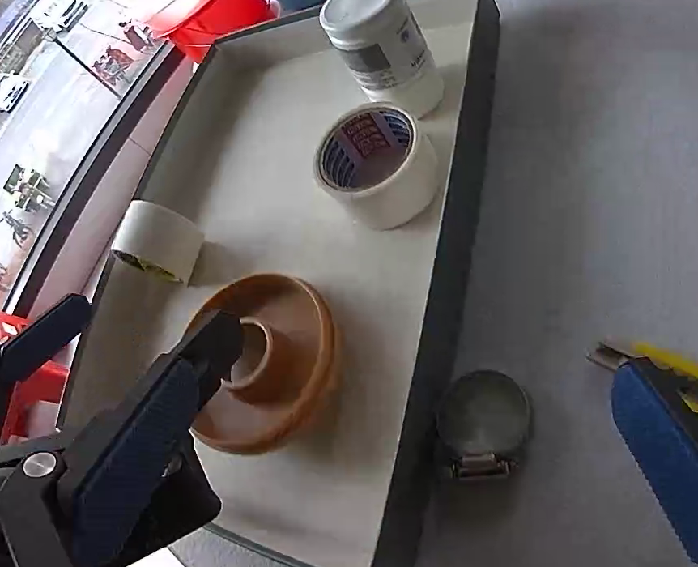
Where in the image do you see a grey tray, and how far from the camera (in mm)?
(462, 229), 196 mm

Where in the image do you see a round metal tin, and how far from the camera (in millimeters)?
[484,415], 174 millimeters

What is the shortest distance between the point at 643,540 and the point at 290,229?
8.35 inches

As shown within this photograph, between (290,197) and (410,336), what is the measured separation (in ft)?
0.356

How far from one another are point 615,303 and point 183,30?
4.289ft

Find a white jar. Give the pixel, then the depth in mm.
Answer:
(381,47), 193 mm

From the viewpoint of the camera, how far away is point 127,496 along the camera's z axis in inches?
3.11

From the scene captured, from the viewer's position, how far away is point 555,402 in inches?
6.50

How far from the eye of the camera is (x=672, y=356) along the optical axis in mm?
143

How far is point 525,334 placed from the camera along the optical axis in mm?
180

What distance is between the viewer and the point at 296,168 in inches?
10.69

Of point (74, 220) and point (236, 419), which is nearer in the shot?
point (236, 419)

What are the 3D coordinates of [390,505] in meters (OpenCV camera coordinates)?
(0.012, 0.074, 0.154)

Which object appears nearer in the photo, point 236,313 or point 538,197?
point 538,197

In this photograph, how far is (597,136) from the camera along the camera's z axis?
19.3cm

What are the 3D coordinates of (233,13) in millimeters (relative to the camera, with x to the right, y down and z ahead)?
(-323, -698, 1157)

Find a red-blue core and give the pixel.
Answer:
[377,164]

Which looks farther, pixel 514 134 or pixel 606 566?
pixel 514 134

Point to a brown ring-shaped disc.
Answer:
(284, 375)

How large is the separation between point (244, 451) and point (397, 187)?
0.128 metres

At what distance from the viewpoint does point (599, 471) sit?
5.82 inches

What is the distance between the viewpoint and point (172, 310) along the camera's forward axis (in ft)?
0.910
